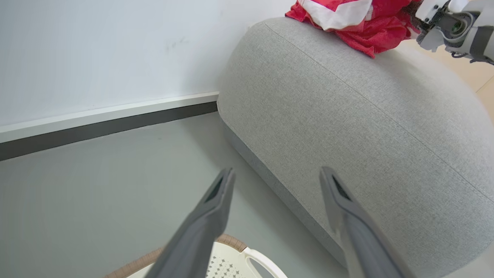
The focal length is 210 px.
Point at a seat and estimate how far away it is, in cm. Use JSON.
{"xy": [361, 135], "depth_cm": 30.1}
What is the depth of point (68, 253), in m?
0.307
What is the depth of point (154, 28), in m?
0.389
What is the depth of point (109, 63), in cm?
37.9
